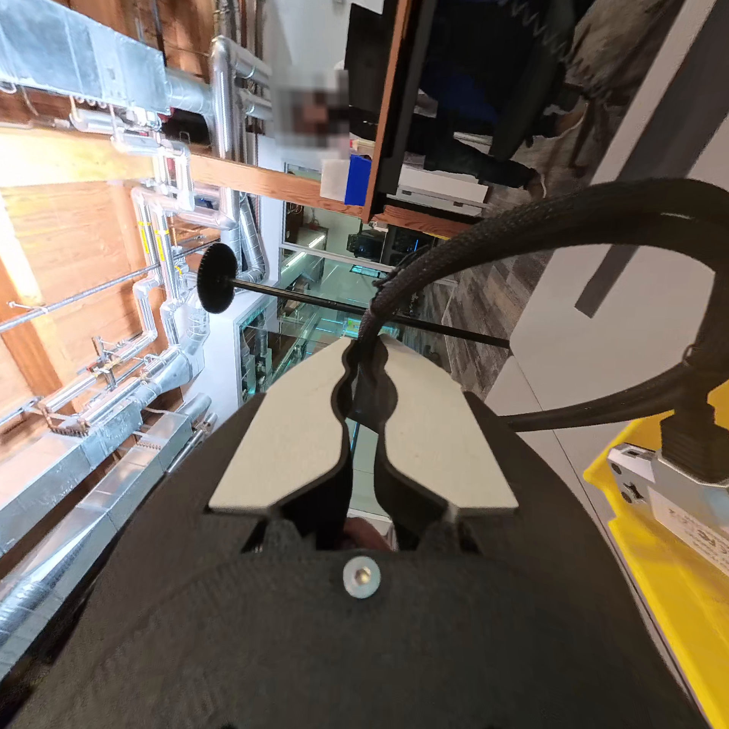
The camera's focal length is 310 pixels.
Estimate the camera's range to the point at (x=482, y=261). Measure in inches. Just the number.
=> 3
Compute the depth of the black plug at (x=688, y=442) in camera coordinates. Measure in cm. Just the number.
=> 14
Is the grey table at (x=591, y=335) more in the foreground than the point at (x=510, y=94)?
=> yes
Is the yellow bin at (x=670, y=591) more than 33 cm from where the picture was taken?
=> no
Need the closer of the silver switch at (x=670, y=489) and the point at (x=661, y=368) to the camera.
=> silver switch at (x=670, y=489)
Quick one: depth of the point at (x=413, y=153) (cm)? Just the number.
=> 203
